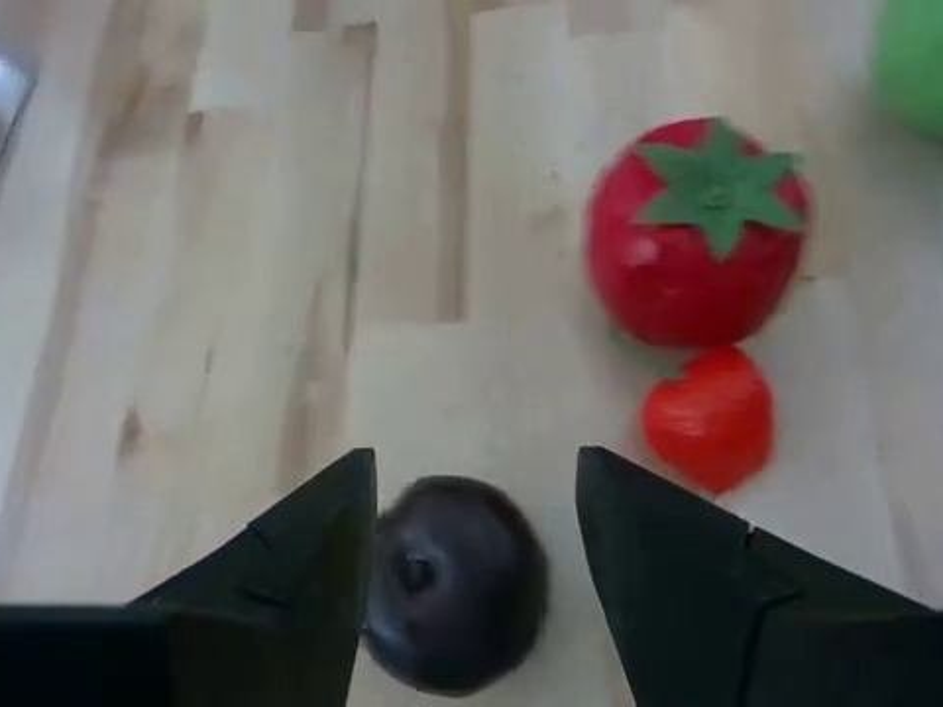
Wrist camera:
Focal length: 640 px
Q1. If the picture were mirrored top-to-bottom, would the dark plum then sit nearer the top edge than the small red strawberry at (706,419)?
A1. yes

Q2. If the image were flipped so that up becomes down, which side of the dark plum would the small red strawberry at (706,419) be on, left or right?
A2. right

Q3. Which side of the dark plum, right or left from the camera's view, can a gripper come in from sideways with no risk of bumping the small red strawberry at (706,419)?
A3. left

